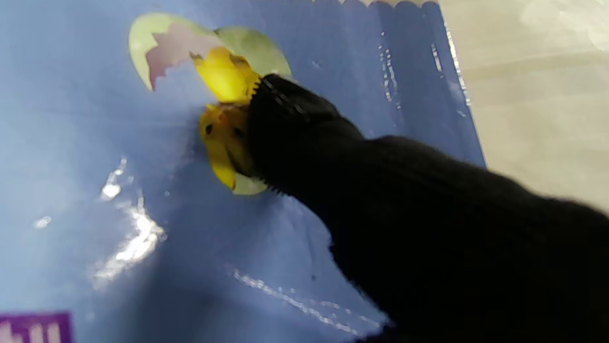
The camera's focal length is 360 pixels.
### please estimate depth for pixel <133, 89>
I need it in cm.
9.0 cm.

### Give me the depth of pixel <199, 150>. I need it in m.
0.096 m.

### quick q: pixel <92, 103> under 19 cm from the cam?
Yes.

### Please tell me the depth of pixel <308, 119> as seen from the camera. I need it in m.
0.079 m.

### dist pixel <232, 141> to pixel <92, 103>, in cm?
3.7 cm.

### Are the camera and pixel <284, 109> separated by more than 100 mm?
No.

